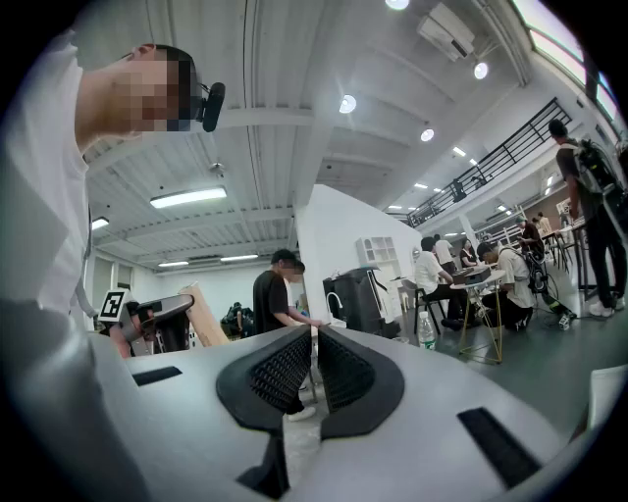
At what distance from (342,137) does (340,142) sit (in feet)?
0.698

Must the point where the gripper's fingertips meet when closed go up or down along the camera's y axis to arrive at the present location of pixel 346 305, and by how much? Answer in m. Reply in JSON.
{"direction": "down", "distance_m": 0.667}

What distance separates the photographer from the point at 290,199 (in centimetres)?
262.0

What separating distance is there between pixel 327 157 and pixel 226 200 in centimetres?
475.1

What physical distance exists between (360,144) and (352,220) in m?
3.837

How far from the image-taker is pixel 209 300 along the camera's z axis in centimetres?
383.7

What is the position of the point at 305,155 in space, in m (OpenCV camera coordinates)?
(-0.106, -1.099, 1.515)

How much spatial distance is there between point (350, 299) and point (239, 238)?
3313 millimetres

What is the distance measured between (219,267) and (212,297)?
37.80 inches

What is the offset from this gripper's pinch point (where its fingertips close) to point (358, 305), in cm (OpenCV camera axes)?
(54.5, 61.2, 162.2)

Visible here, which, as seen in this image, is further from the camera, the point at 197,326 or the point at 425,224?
the point at 425,224

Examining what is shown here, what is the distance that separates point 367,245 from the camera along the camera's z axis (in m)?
3.289

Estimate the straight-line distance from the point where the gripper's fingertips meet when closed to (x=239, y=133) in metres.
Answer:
1.931

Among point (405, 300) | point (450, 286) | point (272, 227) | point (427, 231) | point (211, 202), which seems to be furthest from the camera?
point (427, 231)

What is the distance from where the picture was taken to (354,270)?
1.906 m

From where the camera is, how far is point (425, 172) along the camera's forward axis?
527.0 cm

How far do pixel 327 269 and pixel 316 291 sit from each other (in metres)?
0.913

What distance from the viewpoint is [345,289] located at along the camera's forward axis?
1.909m

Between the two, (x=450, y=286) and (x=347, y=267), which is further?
(x=347, y=267)

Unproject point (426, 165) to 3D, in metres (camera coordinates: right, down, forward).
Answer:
(4.950, -3.849, 5.116)

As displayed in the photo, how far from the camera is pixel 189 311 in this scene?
0.215 metres

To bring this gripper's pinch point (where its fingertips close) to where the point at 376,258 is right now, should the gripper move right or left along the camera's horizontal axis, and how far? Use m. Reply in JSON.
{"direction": "right", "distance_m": 1.412}

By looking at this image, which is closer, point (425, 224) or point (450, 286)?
point (450, 286)

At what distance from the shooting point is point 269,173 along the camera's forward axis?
1.919m

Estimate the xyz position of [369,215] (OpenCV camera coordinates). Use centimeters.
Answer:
(148.5, -99.4, 384.5)

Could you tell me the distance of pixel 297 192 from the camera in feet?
7.293

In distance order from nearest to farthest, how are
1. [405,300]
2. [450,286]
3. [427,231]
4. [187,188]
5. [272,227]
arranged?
[450,286]
[187,188]
[405,300]
[272,227]
[427,231]
